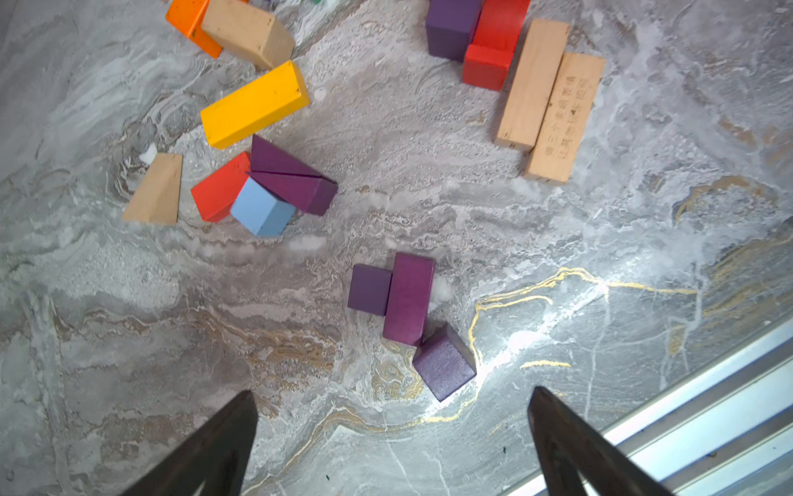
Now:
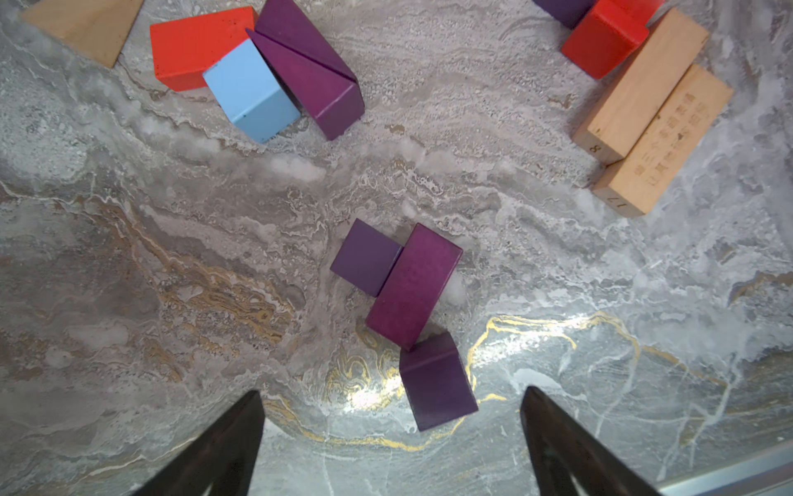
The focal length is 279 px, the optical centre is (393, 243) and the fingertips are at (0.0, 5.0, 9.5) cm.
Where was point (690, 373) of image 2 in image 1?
[659, 292]
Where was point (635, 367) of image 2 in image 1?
[608, 302]
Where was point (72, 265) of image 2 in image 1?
[191, 358]
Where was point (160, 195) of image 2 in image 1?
[228, 294]
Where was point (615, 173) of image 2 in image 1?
[531, 160]
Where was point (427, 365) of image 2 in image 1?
[435, 353]
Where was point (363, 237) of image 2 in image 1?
[362, 275]
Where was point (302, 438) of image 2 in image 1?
[369, 433]
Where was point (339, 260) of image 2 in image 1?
[351, 298]
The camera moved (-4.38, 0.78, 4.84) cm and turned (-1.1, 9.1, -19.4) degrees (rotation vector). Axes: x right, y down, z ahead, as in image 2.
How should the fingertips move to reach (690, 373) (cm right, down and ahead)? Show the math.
Same point in image 1: (659, 292)
Lens distortion: small
Without the rotation = (659, 292) rotated by (1.1, -9.1, 19.4) degrees = (559, 350)
Disparity in x = 559 - 690 = -131 px
Pixels from centre = 559 - 393 = 166 px
Depth = (focal length × move right - pixels from centre × move ahead) / disparity = (279 × (-4.38) - 166 × 4.84) / (-131) = (-1222.02 - 803.44) / (-131) = -2025.46 / (-131) = 15.5 cm
Right of the camera ≈ 16.6 cm
Down from the camera ≈ 6.8 cm
From the fingertips = (right, down, depth) - fingertips = (16.6, 6.8, 15.5) - (0.0, 5.0, 9.5) = (16.6, 1.8, 6.0) cm
Between the fingers? no
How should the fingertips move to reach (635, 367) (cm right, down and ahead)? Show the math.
Same point in image 1: (608, 302)
Lens distortion: small
Without the rotation = (608, 302) rotated by (1.1, -9.1, 19.4) degrees = (518, 346)
Disparity in x = 518 - 635 = -117 px
Pixels from centre = 518 - 393 = 125 px
Depth = (focal length × move right - pixels from centre × move ahead) / disparity = (279 × (-4.38) - 125 × 4.84) / (-117) = (-1222.02 - 605) / (-117) = -1827.02 / (-117) = 15.6 cm
Right of the camera ≈ 13.6 cm
Down from the camera ≈ 6.5 cm
From the fingertips = (right, down, depth) - fingertips = (13.6, 6.5, 15.6) - (0.0, 5.0, 9.5) = (13.6, 1.5, 6.1) cm
Between the fingers? no
